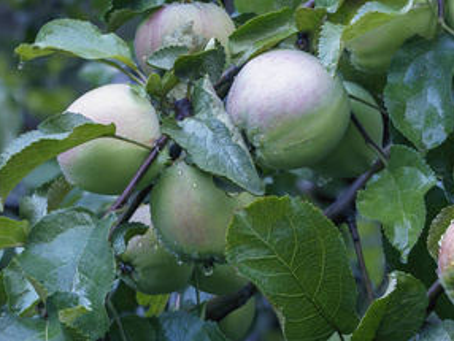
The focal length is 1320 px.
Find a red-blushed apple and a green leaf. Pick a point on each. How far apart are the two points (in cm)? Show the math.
Red-blushed apple: at (289, 108), depth: about 71.6 cm
Green leaf: at (296, 268), depth: about 68.7 cm
Difference in the image plane: about 8.5 cm
Depth difference = 71.6 - 68.7 = 2.9 cm
Straight-line distance = sqrt(difference in the image plane^2 + depth difference^2) = sqrt(8.5^2 + 2.9^2) = 9.0 cm
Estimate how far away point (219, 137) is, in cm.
70.7
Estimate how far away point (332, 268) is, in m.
0.693
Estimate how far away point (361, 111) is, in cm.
81.5
